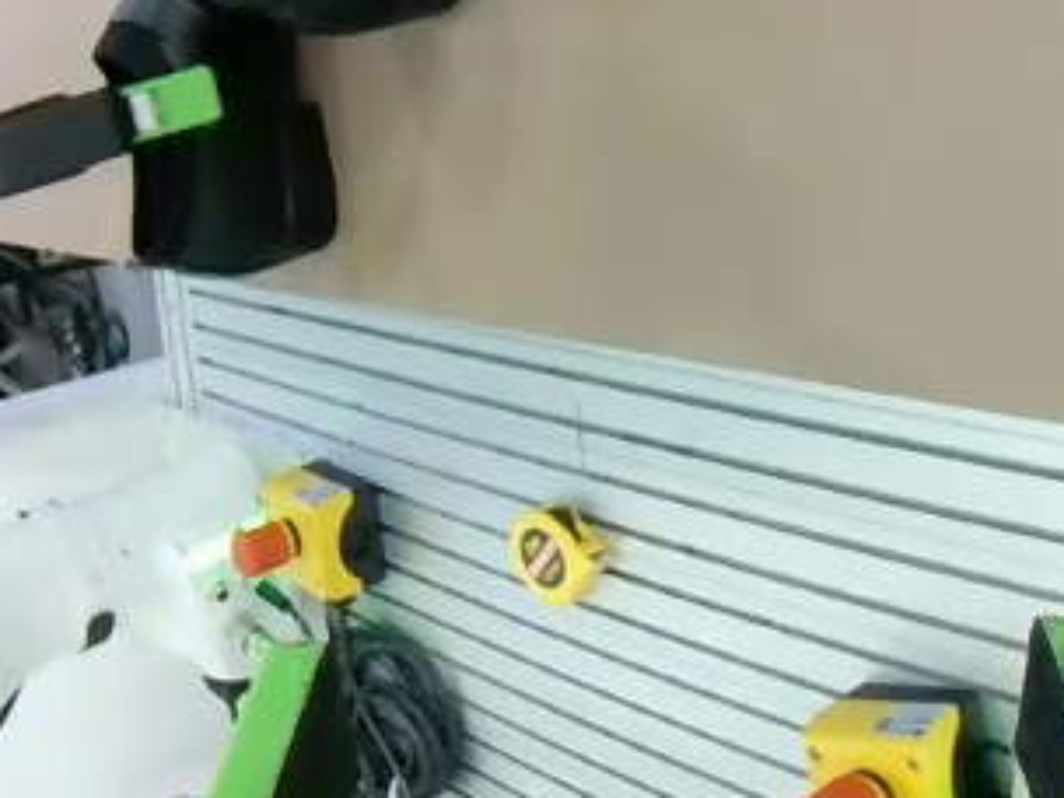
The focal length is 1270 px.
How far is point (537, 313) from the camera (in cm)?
53.7
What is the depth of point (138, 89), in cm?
47.9
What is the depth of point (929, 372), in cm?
41.9
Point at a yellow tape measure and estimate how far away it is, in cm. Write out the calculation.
Position in the image: (551, 547)
Edges: (523, 519), (590, 586)
Apparent size = √((590 − 523)² + (586 − 519)²) = 95 px
Real size ≈ 5.9 cm
Distance from the camera = focal length × real size ÷ apparent size = 1270 × 5.9 ÷ 95 = 78.9 cm
